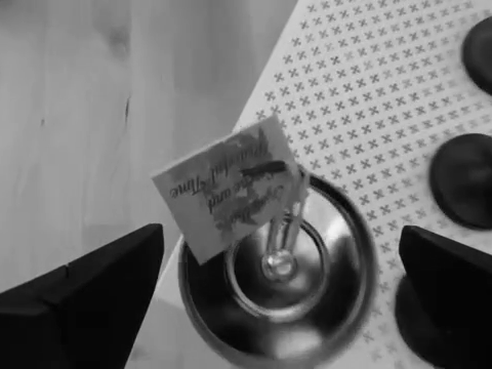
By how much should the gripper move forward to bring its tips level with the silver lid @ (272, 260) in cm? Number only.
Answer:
8
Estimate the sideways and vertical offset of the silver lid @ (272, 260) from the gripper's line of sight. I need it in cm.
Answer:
left by 0, then down by 6
